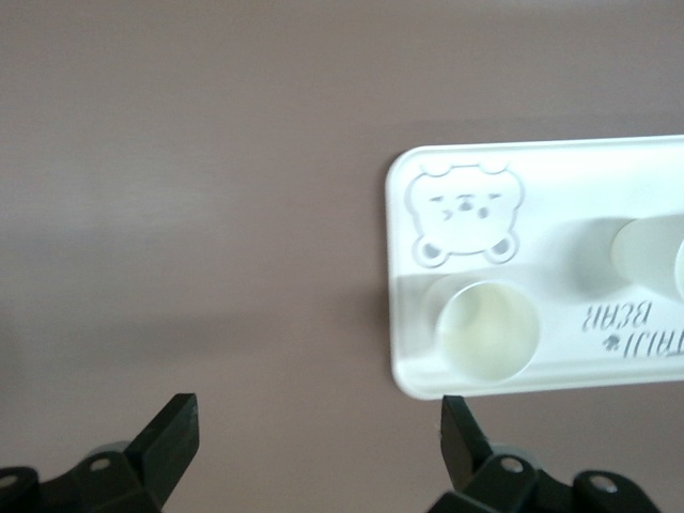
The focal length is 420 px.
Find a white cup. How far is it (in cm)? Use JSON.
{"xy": [647, 250], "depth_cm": 32.4}
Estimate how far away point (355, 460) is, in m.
0.388
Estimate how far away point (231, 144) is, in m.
0.346
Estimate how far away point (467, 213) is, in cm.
36.1
